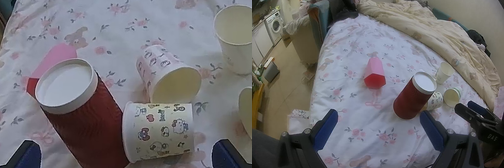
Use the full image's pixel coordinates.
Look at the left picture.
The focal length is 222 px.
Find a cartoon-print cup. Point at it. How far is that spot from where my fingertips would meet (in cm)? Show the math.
Where the fingertips would meet: pixel (128, 141), depth: about 12.9 cm
Cartoon-print cup: pixel (158, 131), depth: about 21.4 cm
Ahead = object depth - fingertip depth = 21.4 - 12.9 = 8.5 cm
Right of the fingertips: about 3.1 cm
Down from the fingertips: about 1.4 cm
Distance = sqrt(ahead^2 + right^2 + down^2) = sqrt(8.5^2 + 3.1^2 + 1.4^2) = 9.2 cm
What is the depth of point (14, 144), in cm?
30.7
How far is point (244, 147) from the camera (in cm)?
22.6
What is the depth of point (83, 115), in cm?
18.7
